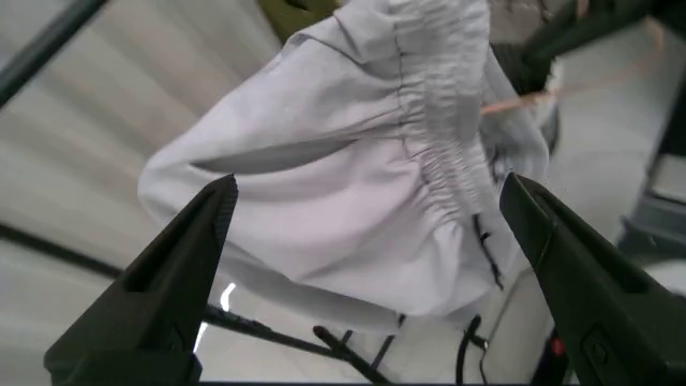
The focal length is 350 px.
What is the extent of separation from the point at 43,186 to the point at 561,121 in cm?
170.5

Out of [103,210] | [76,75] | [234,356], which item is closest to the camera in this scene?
[76,75]

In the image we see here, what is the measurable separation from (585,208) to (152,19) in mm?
1446

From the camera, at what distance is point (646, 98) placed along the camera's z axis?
1140 millimetres

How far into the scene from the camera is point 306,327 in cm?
134.2

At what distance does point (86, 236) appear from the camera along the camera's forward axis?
1.146 metres

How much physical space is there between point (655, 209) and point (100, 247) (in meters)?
1.438

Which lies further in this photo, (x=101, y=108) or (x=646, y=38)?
(x=646, y=38)

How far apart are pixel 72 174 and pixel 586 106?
67.80 inches

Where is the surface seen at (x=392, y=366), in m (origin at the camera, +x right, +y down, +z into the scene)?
(0.165, 0.551, 1.117)

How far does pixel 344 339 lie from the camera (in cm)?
123.5

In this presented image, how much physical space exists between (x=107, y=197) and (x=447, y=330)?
1.183m

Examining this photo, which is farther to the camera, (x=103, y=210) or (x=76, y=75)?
(x=103, y=210)

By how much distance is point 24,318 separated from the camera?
3.555ft

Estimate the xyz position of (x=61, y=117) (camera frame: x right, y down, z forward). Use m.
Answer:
(-0.802, -0.222, 0.986)

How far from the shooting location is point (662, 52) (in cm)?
119.5

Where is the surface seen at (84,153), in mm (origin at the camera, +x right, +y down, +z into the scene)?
(-789, -126, 1056)

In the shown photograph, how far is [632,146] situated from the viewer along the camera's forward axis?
42.87 inches

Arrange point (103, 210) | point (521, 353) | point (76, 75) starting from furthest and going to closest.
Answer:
point (103, 210) > point (76, 75) > point (521, 353)

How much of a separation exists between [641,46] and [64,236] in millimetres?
2074

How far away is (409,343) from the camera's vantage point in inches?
44.30

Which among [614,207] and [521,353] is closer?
[521,353]

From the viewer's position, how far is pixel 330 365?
4.005 ft
